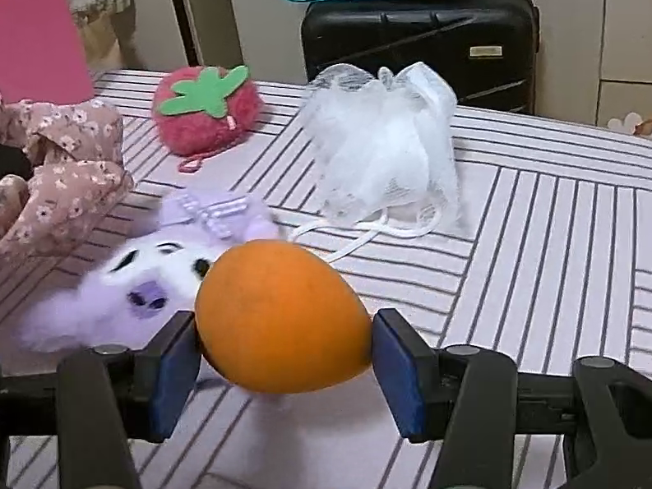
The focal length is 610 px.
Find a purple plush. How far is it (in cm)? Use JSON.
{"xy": [149, 279], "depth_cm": 21.3}
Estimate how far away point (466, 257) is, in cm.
25.1
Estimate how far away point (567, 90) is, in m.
1.054
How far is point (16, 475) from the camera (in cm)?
18.8
